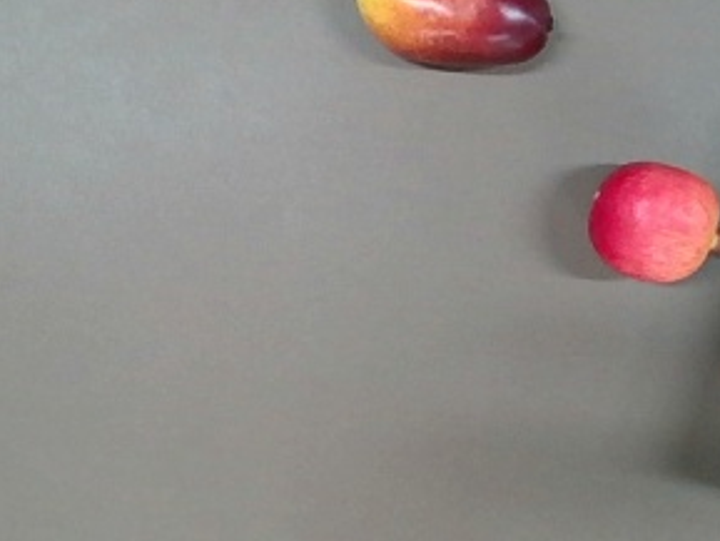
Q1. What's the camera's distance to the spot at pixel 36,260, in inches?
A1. Approximately 25.9 inches.

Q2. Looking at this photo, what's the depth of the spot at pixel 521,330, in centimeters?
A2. 65.4 centimeters, roughly.

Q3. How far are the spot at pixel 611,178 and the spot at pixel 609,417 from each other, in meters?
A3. It's about 0.170 meters.

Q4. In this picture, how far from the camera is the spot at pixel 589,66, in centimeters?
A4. Looks like 63.5 centimeters.

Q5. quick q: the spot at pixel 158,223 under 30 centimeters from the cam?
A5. No

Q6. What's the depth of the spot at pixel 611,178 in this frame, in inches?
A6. It's about 23.6 inches away.

